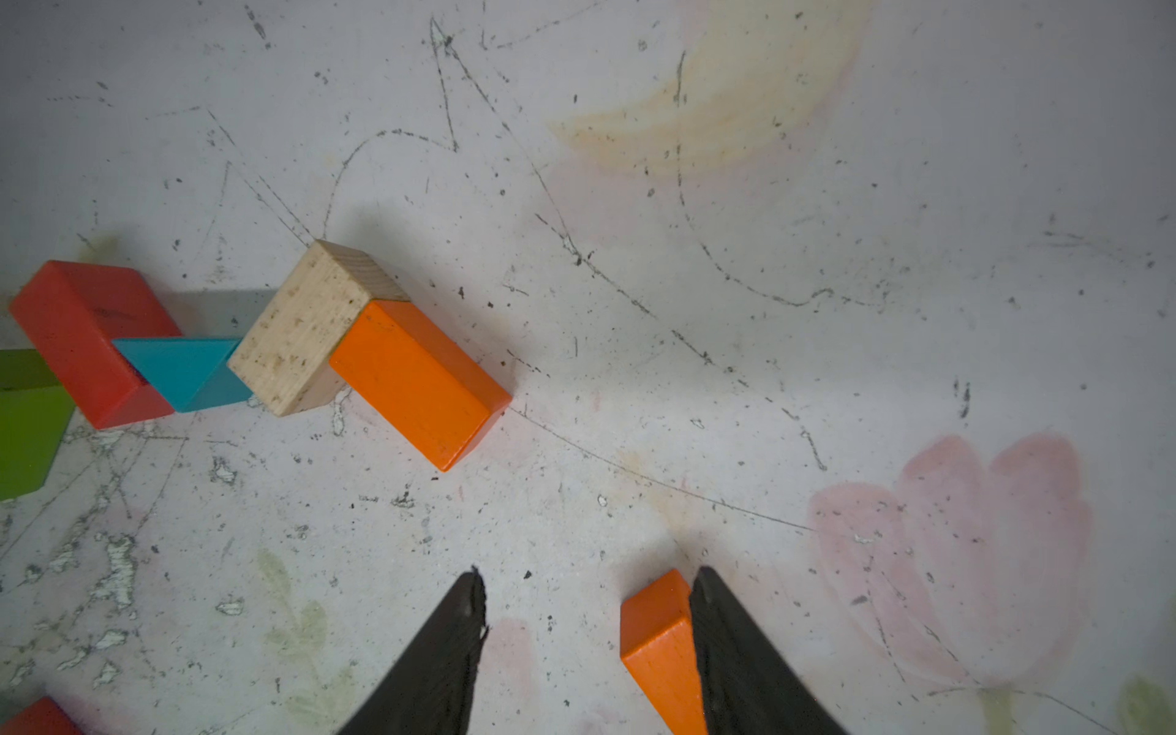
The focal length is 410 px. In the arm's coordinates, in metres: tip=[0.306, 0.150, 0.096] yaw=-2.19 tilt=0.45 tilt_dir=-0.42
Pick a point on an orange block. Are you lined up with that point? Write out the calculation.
Orange block: at (394, 358)
Going straight down, the gripper lands at: (603, 483)
Gap right in the image ≈ -0.076 m
Gap up in the image ≈ 0.049 m
Image right, in the arm's axes = (cos(yaw), sin(yaw)) = (cos(-2.19), sin(-2.19)) = (-0.580, -0.814)
Image up, in the arm's axes = (-sin(yaw), cos(yaw)) = (0.814, -0.580)
Move = gap right × image right + gap up × image up = -0.076 × (-0.580, -0.814) + 0.049 × (0.814, -0.580) = (0.084, 0.033) m
Goal = tip + move = (0.306, 0.150) + (0.084, 0.033) = (0.390, 0.183) m
Distance to move = √(0.084² + 0.033²) = 0.090 m
Lined up (within 0.02 m)? 0.090 ≥ 0.02, so no
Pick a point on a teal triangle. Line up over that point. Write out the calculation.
Teal triangle: at (181, 365)
Going straight down, the gripper lands at: (603, 483)
Gap right in the image ≈ -0.163 m
Gap up in the image ≈ 0.046 m
Image right, in the arm's axes = (cos(yaw), sin(yaw)) = (cos(-2.19), sin(-2.19)) = (-0.580, -0.814)
Image up, in the arm's axes = (-sin(yaw), cos(yaw)) = (0.814, -0.580)
Move = gap right × image right + gap up × image up = -0.163 × (-0.580, -0.814) + 0.046 × (0.814, -0.580) = (0.132, 0.106) m
Goal = tip + move = (0.306, 0.150) + (0.132, 0.106) = (0.438, 0.256) m
Distance to move = √(0.132² + 0.106²) = 0.169 m
Already lined up (within 0.02 m)? 0.169 ≥ 0.02, so no
